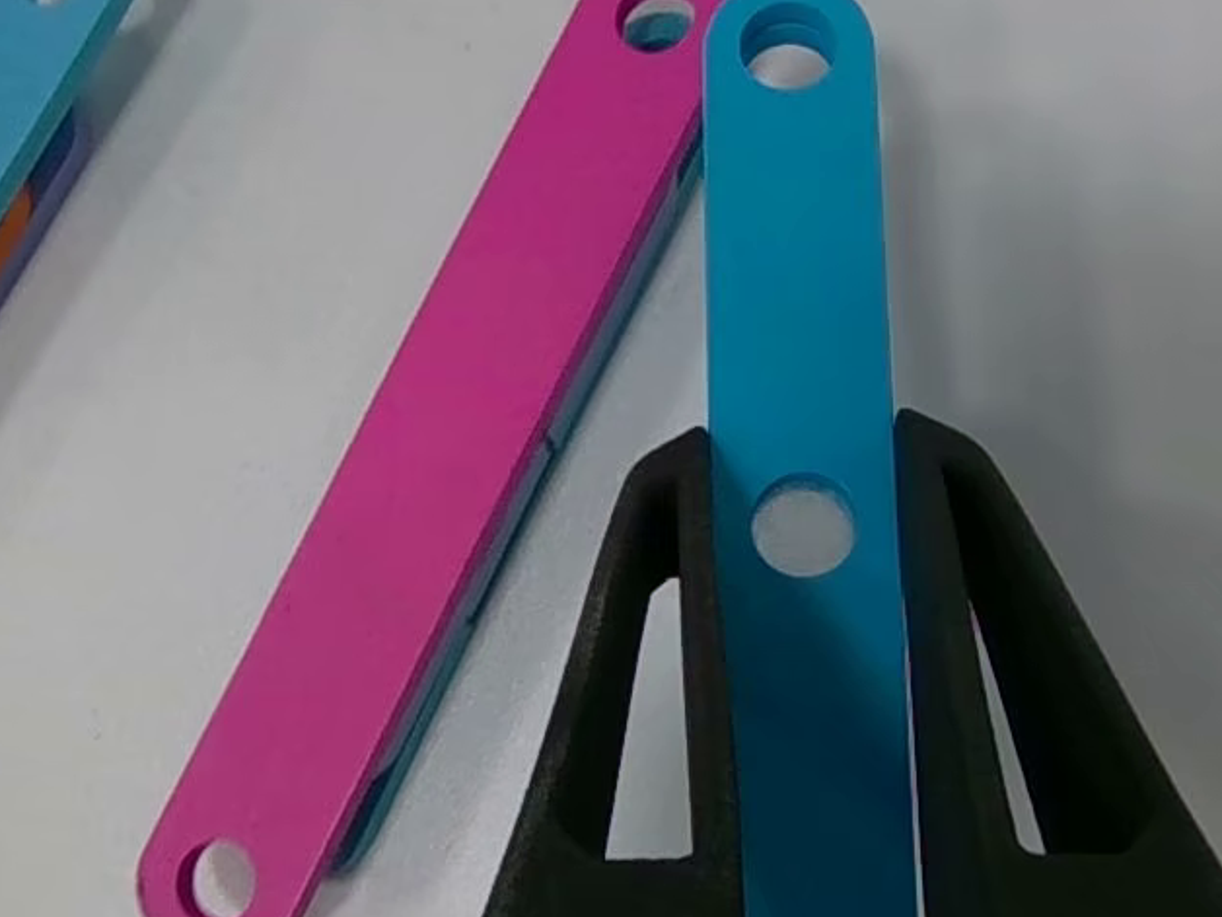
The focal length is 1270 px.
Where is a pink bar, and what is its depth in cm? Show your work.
Location: (423, 466)
Edge pixels: (365, 418), (512, 494)
Size in pixels = √((512 - 365)² + (494 - 418)²) = 165 px
Actual size ≈ 2.0 cm
Depth = focal length · actual size / size in pixels = 1270 · 2.0 / 165 = 15.4 cm
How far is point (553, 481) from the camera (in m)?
0.15
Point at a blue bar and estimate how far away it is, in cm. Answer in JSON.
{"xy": [792, 236], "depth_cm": 12.9}
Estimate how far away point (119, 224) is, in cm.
16.9
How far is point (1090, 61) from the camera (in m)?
0.15
